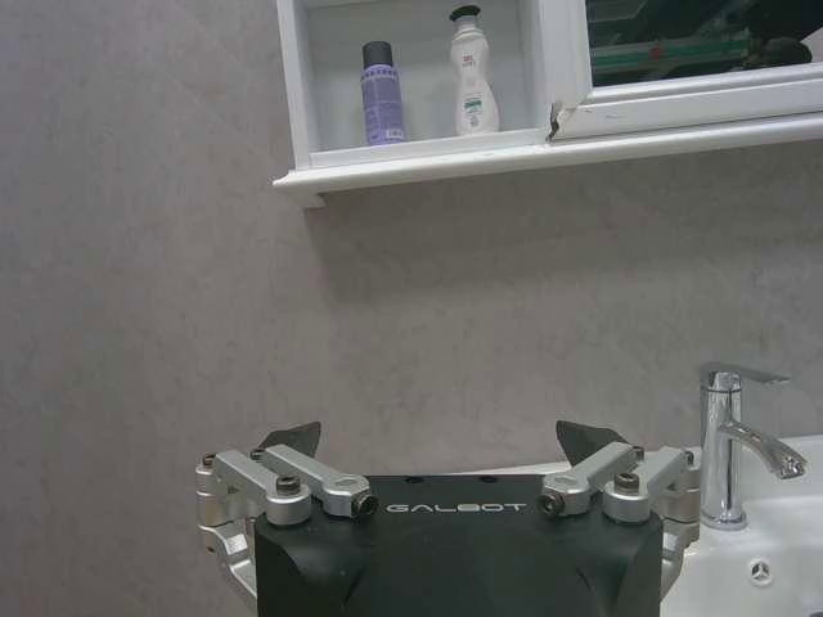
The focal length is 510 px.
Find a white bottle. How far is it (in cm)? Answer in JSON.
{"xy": [479, 115], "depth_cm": 56.1}
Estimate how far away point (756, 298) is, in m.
0.652
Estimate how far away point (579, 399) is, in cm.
66.4
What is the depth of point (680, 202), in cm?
64.5
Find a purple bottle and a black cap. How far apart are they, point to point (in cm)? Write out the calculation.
Purple bottle: at (381, 80), depth ~ 56.1 cm
Black cap: at (378, 50), depth ~ 55.0 cm
Gap in the image plane ~ 2.7 cm
Depth gap = 56.1 - 55.0 = 1.1 cm
Distance = sqrt(gap in the image plane**2 + depth gap**2) = sqrt(2.7**2 + 1.1**2) = 2.9 cm
